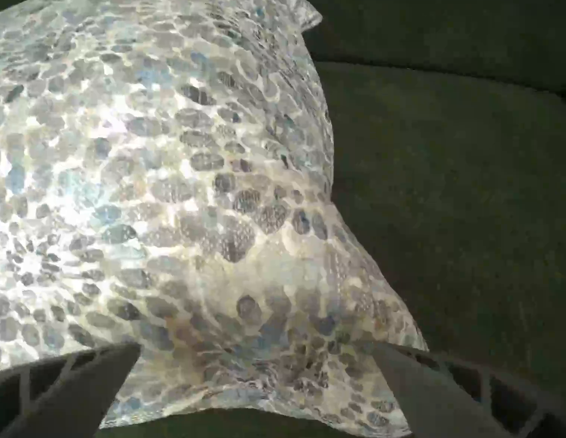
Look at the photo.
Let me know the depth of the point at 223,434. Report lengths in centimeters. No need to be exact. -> 28
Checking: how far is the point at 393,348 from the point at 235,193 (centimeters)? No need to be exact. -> 8
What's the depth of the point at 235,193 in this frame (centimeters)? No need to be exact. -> 14
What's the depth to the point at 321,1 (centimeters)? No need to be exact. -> 51
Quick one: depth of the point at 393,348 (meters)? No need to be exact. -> 0.10
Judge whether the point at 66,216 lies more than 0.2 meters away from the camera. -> No.
